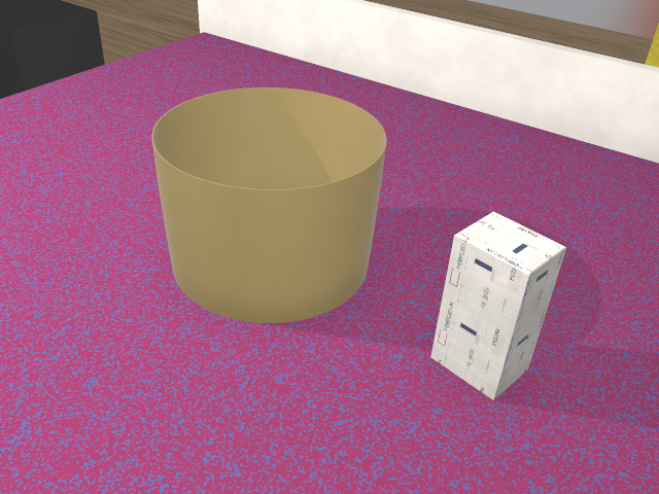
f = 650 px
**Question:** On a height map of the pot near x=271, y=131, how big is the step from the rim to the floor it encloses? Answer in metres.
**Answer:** 0.139 meters

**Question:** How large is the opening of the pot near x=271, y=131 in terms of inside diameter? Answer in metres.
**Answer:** 0.212 meters

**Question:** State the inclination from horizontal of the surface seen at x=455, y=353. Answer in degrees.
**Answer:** 90°

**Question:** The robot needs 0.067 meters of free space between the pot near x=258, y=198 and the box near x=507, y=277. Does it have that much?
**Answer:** yes

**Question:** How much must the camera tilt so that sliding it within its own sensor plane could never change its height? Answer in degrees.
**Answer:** 55°

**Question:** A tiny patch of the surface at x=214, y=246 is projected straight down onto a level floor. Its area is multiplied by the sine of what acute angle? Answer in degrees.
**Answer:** 2°

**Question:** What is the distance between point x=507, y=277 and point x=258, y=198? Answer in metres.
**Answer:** 0.201 meters

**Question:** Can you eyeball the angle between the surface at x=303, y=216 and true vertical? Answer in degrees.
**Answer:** 1°

